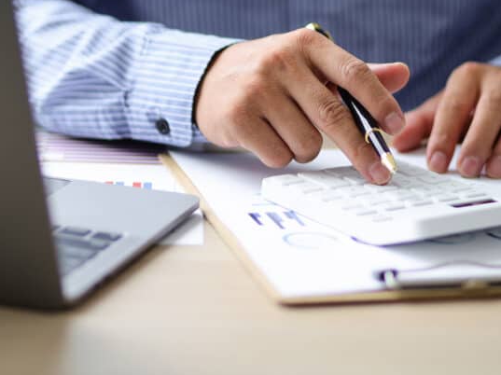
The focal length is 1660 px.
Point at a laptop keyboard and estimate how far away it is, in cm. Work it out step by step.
Position in the image: (80, 244)
Edge pixels: (57, 250), (121, 235)
Size in the image = √((121 − 57)² + (250 − 235)²) = 66 px
Physical size ≈ 3.7 cm
Distance from the camera = focal length × physical size ÷ size in the image = 1660 × 3.7 ÷ 66 = 93.1 cm
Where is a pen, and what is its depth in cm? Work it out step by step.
Position in the image: (363, 118)
Edge pixels: (311, 23), (393, 173)
Size in the image = √((393 − 311)² + (173 − 23)²) = 171 px
Physical size ≈ 10.6 cm
Distance from the camera = focal length × physical size ÷ size in the image = 1660 × 10.6 ÷ 171 = 102.9 cm
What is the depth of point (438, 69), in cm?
148.2
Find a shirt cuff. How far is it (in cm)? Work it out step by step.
Position in the image: (170, 86)
Edge pixels: (148, 140), (188, 34)
Size in the image = √((188 − 148)² + (140 − 34)²) = 113 px
Physical size ≈ 8.1 cm
Distance from the camera = focal length × physical size ÷ size in the image = 1660 × 8.1 ÷ 113 = 119.0 cm
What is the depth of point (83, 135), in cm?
120.4
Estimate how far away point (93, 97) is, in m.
1.200
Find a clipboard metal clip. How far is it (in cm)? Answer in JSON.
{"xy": [465, 276], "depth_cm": 88.7}
